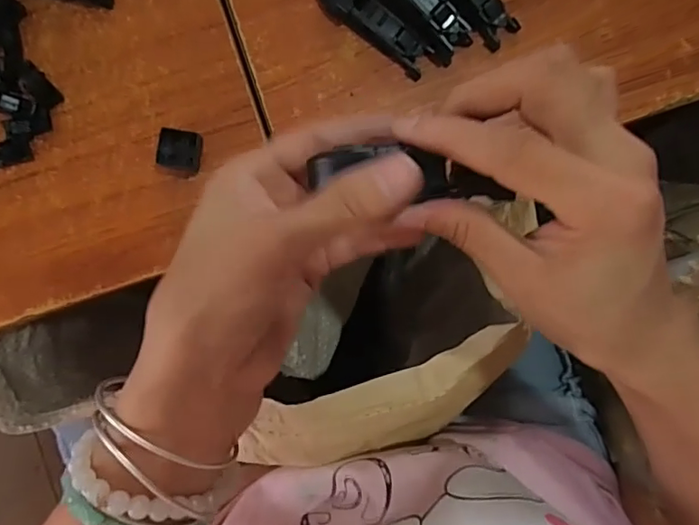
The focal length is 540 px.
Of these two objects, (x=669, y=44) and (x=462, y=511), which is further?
(x=669, y=44)

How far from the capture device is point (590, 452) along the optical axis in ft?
1.309

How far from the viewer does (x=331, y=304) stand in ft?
1.308

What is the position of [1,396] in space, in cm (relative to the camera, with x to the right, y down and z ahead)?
(-20.8, 7.9, 32.2)

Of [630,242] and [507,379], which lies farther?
[507,379]

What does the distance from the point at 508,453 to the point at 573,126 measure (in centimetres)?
24.2

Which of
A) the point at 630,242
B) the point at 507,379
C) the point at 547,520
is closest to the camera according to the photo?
the point at 630,242

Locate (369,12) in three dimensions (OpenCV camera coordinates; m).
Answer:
(0.011, -0.134, 0.282)

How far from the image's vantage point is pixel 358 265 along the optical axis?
0.410 meters

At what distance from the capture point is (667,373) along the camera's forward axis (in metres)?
0.208

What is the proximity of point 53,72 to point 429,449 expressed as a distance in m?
0.291

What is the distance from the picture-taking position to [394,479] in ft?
0.974

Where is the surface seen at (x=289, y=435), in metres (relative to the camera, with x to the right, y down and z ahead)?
(-0.033, 0.094, 0.296)

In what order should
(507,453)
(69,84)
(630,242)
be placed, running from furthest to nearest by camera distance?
1. (507,453)
2. (69,84)
3. (630,242)

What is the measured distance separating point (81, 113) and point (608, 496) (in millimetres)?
410

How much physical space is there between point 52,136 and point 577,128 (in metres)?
0.258

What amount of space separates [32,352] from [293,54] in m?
0.260

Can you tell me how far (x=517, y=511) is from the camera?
241 mm

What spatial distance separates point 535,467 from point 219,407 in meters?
0.239

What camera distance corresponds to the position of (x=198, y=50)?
288mm

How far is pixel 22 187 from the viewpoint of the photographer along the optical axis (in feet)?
0.931

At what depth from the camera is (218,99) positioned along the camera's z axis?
0.290 metres

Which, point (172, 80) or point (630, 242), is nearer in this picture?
point (630, 242)
